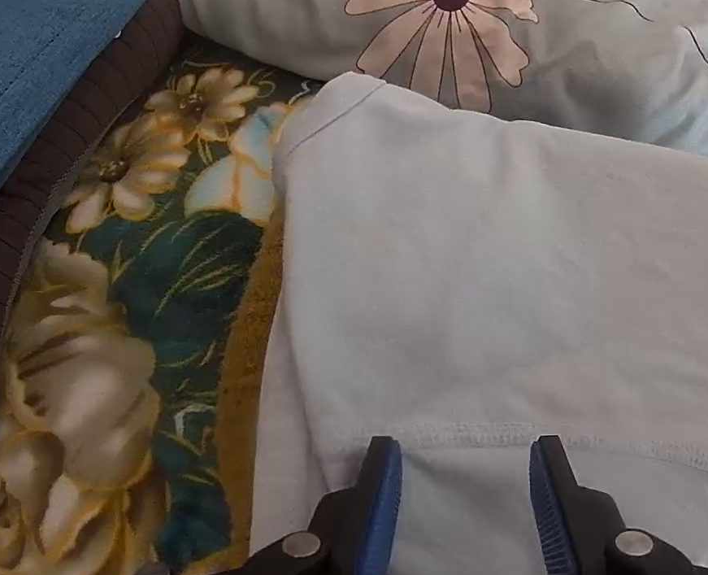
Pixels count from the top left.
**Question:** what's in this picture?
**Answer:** A gripper's two jaws in front of a pale folded cloth item, lying on a floral blanket next to a pillow with a flower print.

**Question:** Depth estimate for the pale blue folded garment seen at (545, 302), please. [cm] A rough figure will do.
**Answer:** 14 centimetres.

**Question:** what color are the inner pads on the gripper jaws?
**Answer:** Blue

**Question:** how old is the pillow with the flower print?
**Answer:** I can't tell the pillow's age from a photo.

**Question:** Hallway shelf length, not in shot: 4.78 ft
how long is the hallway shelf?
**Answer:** 4.78 ft

